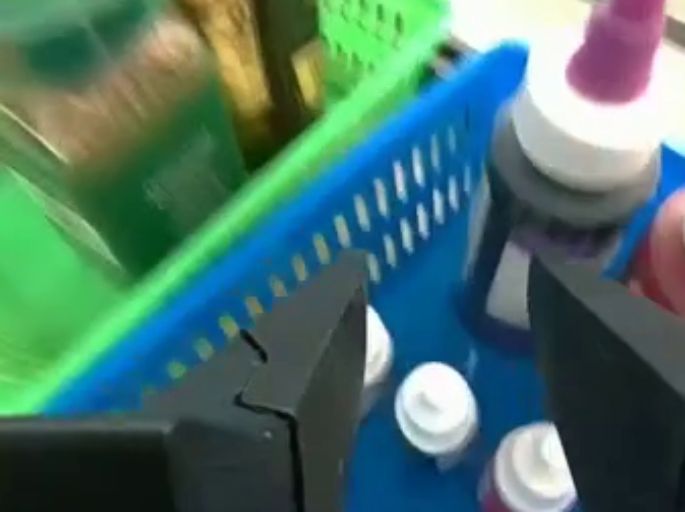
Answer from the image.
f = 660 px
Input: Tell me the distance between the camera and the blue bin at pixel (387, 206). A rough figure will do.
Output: About 7in.
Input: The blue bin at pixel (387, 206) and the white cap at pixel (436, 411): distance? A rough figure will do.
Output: About 2in.
